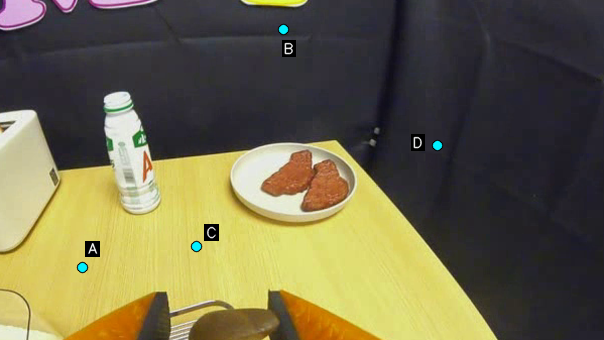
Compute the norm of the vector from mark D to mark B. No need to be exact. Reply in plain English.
Approximately 20 inches.

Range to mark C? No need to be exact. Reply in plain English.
The depth is 16 inches.

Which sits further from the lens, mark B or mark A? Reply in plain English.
Farther: mark B

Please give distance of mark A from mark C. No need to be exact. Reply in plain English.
Around 6 inches.

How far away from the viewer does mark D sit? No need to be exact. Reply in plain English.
Around 32 inches.

